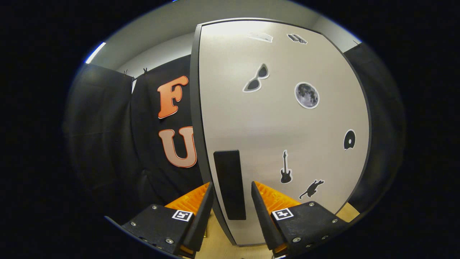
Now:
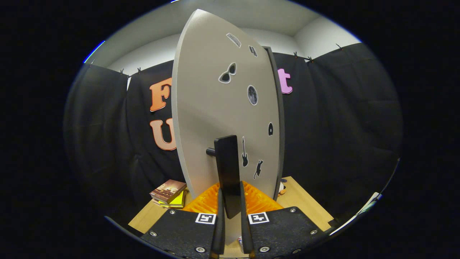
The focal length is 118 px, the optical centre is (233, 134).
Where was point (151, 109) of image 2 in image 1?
[160, 116]
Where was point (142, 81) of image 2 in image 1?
[149, 83]
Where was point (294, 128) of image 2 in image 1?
hidden
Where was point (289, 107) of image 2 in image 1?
hidden
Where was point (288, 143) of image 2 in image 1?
hidden
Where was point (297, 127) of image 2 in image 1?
hidden
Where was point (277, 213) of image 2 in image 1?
on the gripper
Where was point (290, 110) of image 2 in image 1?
hidden
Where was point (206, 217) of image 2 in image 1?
on the gripper
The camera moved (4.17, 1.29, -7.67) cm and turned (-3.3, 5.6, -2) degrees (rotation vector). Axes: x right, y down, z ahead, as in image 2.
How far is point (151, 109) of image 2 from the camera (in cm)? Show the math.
In image 1: (160, 116)
Lens distortion: too large to triangulate
Depth ≈ 76.3 cm
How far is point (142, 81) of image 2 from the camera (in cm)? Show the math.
In image 1: (149, 83)
Lens distortion: too large to triangulate
Depth ≈ 71.1 cm
